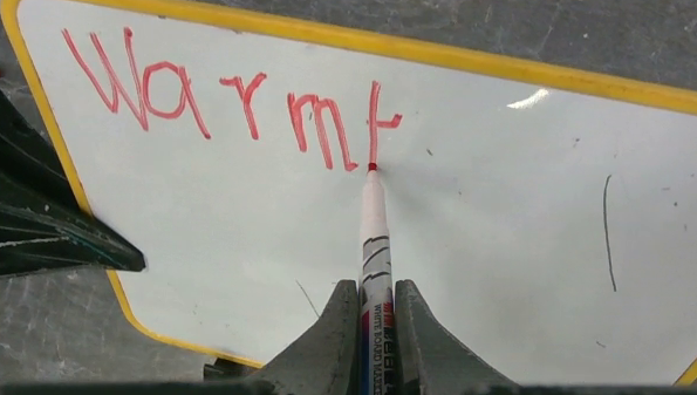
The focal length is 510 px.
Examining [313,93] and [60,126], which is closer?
[313,93]

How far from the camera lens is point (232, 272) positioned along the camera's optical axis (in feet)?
0.840

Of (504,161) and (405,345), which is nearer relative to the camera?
(405,345)

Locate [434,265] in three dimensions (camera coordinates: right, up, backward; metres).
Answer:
(0.037, -0.029, -0.214)

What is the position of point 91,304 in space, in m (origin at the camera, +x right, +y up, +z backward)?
(-0.173, -0.073, -0.351)

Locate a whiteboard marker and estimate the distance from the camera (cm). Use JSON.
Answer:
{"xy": [374, 231], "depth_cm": 15.0}

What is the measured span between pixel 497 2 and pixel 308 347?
12.47 inches

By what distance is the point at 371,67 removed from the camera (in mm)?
168

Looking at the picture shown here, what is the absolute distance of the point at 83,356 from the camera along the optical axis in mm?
345

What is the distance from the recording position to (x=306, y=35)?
0.552ft

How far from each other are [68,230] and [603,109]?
236 mm

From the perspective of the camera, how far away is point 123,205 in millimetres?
248

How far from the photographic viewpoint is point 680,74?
31.5 centimetres

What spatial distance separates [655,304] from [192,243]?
0.208 meters

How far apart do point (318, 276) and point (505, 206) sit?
0.318 feet

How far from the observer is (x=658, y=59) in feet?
1.047

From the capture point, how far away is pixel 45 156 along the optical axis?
10.02 inches

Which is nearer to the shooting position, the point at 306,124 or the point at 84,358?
the point at 306,124
